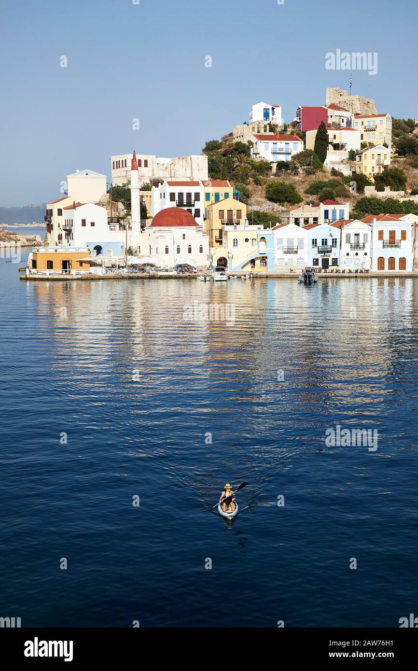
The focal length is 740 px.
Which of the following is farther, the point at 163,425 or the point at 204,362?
the point at 204,362

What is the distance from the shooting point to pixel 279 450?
26219 millimetres

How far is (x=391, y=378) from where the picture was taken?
37.3 m

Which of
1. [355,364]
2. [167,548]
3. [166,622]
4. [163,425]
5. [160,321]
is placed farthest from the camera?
[160,321]

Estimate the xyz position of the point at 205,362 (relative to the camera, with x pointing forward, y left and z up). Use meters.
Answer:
(42.59, 0.21, -1.55)

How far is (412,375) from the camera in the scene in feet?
124

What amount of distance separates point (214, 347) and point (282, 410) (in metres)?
16.2

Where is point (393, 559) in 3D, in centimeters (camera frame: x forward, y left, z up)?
(1838, -459, -558)

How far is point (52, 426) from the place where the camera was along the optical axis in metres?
29.4

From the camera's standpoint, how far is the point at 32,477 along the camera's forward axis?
23.9 metres

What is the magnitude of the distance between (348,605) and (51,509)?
9193 millimetres

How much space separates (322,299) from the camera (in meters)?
76.6

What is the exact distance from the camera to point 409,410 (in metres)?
31.2

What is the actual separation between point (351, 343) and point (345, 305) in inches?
884

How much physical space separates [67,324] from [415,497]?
40562mm

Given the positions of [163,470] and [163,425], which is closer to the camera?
[163,470]

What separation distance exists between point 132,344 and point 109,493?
2665 centimetres

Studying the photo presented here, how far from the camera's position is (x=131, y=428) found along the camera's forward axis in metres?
29.1

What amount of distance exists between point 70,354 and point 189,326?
13.8 m

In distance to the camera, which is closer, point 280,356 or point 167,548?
point 167,548

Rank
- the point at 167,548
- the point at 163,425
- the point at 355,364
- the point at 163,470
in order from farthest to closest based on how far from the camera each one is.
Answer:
1. the point at 355,364
2. the point at 163,425
3. the point at 163,470
4. the point at 167,548

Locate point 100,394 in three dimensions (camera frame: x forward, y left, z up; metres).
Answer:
(34.78, 5.11, -2.79)

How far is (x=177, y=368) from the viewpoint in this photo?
40.9 meters
